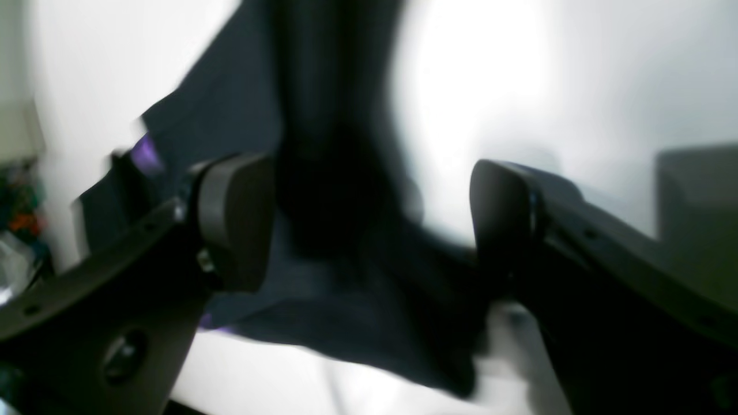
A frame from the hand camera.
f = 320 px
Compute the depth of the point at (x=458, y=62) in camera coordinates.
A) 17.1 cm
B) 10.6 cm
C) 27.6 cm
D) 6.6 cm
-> B)
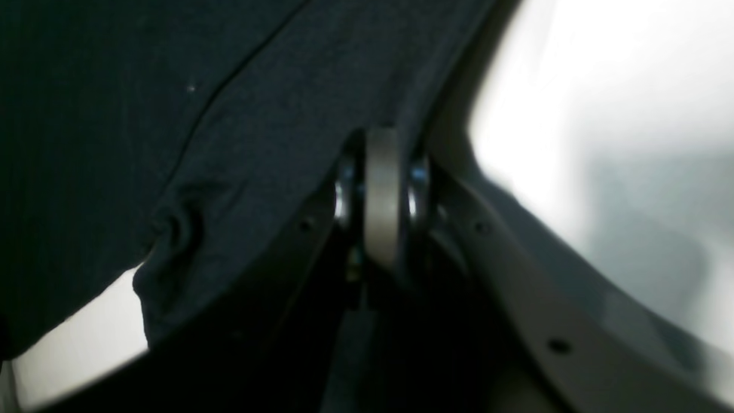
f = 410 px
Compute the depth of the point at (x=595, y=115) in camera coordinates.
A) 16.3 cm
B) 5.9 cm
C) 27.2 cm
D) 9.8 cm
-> D)
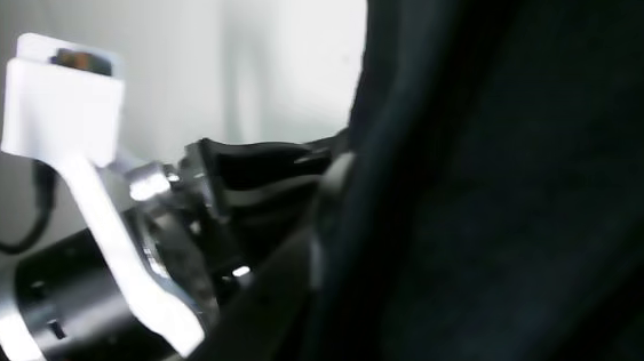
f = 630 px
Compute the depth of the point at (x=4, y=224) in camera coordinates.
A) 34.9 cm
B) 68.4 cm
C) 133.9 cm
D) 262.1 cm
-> B)
